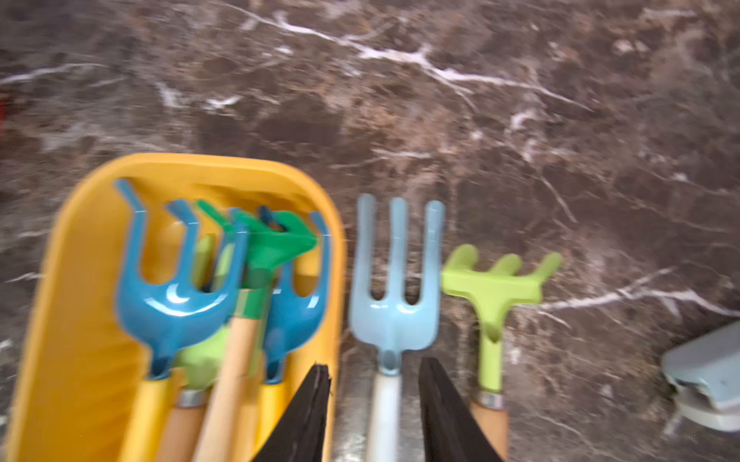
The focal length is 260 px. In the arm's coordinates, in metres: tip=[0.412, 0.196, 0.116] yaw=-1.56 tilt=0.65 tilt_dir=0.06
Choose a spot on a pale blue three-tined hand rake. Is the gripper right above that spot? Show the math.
Pale blue three-tined hand rake: at (394, 316)
Where the gripper would land: (373, 332)
Error right in the picture ≈ 0.015 m
Error up in the picture ≈ 0.011 m
Picture right, in the arm's axes = (cos(yaw), sin(yaw)) = (cos(-1.56), sin(-1.56)) = (0.011, -1.000)
Picture up, in the arm's axes = (-sin(yaw), cos(yaw)) = (1.000, 0.011)
Move = error right × picture right + error up × picture up = 0.015 × (0.011, -1.000) + 0.011 × (1.000, 0.011) = (0.011, -0.015) m
Goal = tip + move = (0.412, 0.196) + (0.011, -0.015) = (0.423, 0.181) m
Length of the move = √(0.011² + (-0.015)²) = 0.019 m
Lined up (within 0.02 m)? 0.019 < 0.02, so yes
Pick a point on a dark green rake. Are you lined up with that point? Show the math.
Dark green rake: at (276, 244)
Where the gripper would land: (373, 332)
Error right in the picture ≈ -0.068 m
Error up in the picture ≈ 0.057 m
Picture right, in the arm's axes = (cos(yaw), sin(yaw)) = (cos(-1.56), sin(-1.56)) = (0.011, -1.000)
Picture up, in the arm's axes = (-sin(yaw), cos(yaw)) = (1.000, 0.011)
Move = error right × picture right + error up × picture up = -0.068 × (0.011, -1.000) + 0.057 × (1.000, 0.011) = (0.056, 0.069) m
Goal = tip + move = (0.412, 0.196) + (0.056, 0.069) = (0.468, 0.265) m
Length of the move = √(0.056² + 0.069²) = 0.089 m
Lined up (within 0.02 m)? 0.089 ≥ 0.02, so no
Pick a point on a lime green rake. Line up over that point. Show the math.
Lime green rake: at (495, 283)
Where the gripper would land: (373, 332)
Error right in the picture ≈ 0.089 m
Error up in the picture ≈ 0.033 m
Picture right, in the arm's axes = (cos(yaw), sin(yaw)) = (cos(-1.56), sin(-1.56)) = (0.011, -1.000)
Picture up, in the arm's axes = (-sin(yaw), cos(yaw)) = (1.000, 0.011)
Move = error right × picture right + error up × picture up = 0.089 × (0.011, -1.000) + 0.033 × (1.000, 0.011) = (0.034, -0.089) m
Goal = tip + move = (0.412, 0.196) + (0.034, -0.089) = (0.446, 0.107) m
Length of the move = √(0.034² + (-0.089)²) = 0.095 m
Lined up before moving (within 0.02 m)? 0.095 ≥ 0.02, so no
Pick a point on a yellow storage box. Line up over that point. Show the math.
Yellow storage box: at (80, 248)
Where the gripper would land: (373, 332)
Error right in the picture ≈ -0.173 m
Error up in the picture ≈ 0.050 m
Picture right, in the arm's axes = (cos(yaw), sin(yaw)) = (cos(-1.56), sin(-1.56)) = (0.011, -1.000)
Picture up, in the arm's axes = (-sin(yaw), cos(yaw)) = (1.000, 0.011)
Move = error right × picture right + error up × picture up = -0.173 × (0.011, -1.000) + 0.050 × (1.000, 0.011) = (0.048, 0.174) m
Goal = tip + move = (0.412, 0.196) + (0.048, 0.174) = (0.460, 0.370) m
Length of the move = √(0.048² + 0.174²) = 0.180 m
Lined up before moving (within 0.02 m)? 0.180 ≥ 0.02, so no
